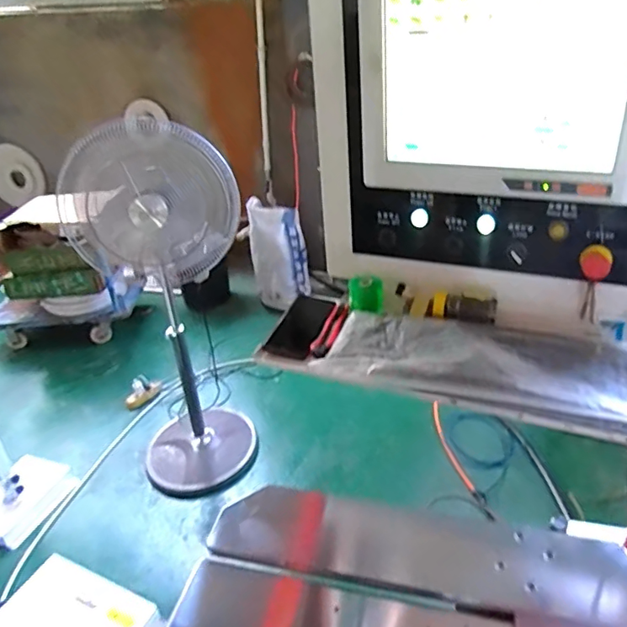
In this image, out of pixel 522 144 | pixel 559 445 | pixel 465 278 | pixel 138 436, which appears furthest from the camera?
pixel 138 436

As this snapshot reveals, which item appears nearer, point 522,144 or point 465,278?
point 522,144

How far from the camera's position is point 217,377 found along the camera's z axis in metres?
2.378

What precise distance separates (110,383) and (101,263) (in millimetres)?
547

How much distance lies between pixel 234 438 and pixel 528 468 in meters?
1.120

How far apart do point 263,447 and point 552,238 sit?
5.246 feet

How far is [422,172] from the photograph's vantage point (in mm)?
814

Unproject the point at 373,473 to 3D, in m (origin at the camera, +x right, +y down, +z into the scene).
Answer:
(0.231, 0.596, 1.953)

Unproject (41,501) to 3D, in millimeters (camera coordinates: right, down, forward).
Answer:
(-902, 619, 1828)

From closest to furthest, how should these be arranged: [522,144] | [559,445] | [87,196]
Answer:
[522,144], [559,445], [87,196]

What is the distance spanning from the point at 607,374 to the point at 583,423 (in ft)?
0.323

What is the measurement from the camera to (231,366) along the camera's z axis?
2467mm

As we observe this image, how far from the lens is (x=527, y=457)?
1.907 meters

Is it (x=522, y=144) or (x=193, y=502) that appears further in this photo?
(x=193, y=502)

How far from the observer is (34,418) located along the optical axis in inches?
88.41

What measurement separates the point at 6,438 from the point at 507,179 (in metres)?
2.147

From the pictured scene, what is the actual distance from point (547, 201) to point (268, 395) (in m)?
1.721

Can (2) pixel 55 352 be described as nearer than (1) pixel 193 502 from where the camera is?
No

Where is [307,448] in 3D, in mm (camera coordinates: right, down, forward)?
(-17, 536, 2091)

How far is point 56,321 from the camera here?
2549mm

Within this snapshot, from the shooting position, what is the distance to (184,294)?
9.374 ft

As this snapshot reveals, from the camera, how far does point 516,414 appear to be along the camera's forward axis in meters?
0.670

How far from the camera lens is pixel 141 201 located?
1418mm
